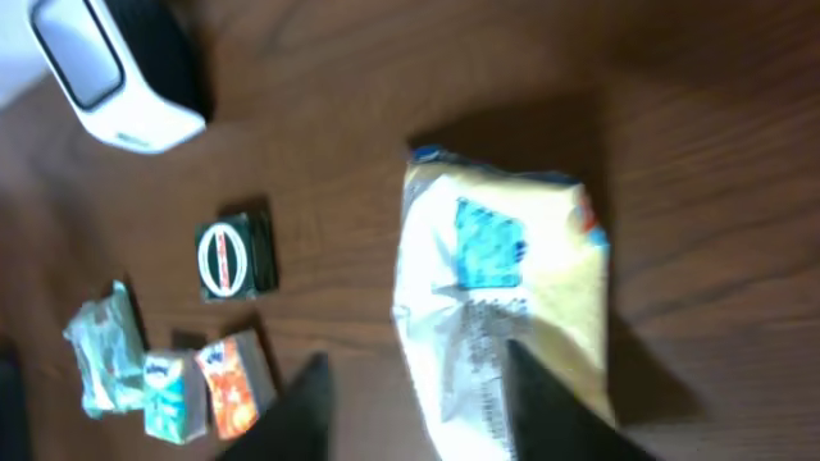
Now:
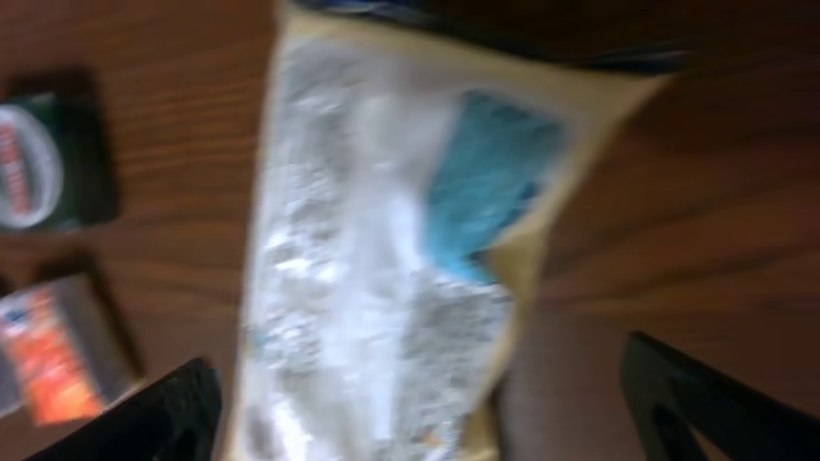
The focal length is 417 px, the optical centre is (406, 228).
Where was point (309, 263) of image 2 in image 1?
[401, 310]
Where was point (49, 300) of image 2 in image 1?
[234, 345]
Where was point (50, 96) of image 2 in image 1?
[244, 215]
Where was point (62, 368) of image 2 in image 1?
[237, 396]
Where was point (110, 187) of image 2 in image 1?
[274, 269]
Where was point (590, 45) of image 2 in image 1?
[578, 152]
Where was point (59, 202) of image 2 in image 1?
[245, 279]
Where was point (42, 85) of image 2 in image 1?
[238, 207]
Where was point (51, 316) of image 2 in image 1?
[235, 356]
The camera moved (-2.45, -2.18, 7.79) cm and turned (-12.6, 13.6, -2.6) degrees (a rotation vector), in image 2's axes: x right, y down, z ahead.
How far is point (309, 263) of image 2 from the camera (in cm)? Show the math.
In image 1: (401, 310)
Lens distortion: small
Without the rotation = (401, 310) rotated by (12.6, -13.6, 2.6) degrees = (299, 215)
Shift in y = 215 - 263 = -48 px
Pixels from centre = 215 - 228 = -13 px
Depth = (focal length × move down - pixels from centre × move ahead) / shift = (417 × (-2.18) - (-13) × 7.79) / (-48) = (-909.06 - (-101.27)) / (-48) = -807.79 / (-48) = 16.8 cm
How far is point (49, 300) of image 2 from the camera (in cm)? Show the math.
In image 1: (234, 345)
Lens distortion: small
Without the rotation = (234, 345) rotated by (12.6, -13.6, 2.6) degrees = (109, 248)
Shift in x = 109 - 49 = 60 px
Pixels from centre = 109 - 406 = -297 px
Depth = (focal length × move right - pixels from centre × move ahead) / shift = (417 × (-2.45) - (-297) × 7.79) / 60 = (-1021.65 - (-2313.63)) / 60 = 1291.98 / 60 = 21.5 cm
